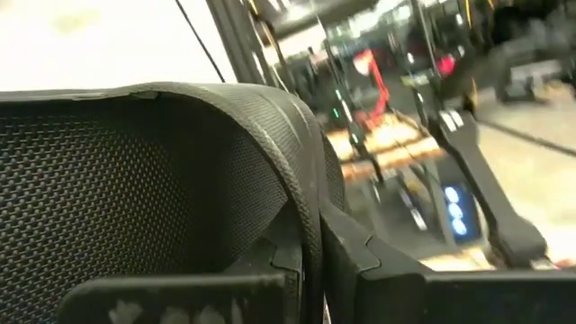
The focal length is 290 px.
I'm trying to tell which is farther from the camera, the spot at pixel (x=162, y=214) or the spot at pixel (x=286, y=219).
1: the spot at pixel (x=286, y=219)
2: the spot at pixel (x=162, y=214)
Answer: 2
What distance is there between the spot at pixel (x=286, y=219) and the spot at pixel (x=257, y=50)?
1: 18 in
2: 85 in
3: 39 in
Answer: 1
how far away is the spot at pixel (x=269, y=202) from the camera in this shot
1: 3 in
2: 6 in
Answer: 2
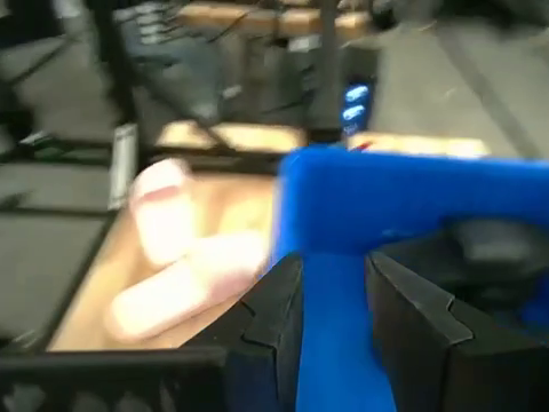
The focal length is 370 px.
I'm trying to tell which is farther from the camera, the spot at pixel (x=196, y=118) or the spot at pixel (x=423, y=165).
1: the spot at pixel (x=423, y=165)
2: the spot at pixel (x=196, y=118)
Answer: 2
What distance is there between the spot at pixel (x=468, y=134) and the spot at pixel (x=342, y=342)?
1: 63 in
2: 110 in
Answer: 2
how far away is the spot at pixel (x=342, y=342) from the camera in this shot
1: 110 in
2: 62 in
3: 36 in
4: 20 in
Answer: 4
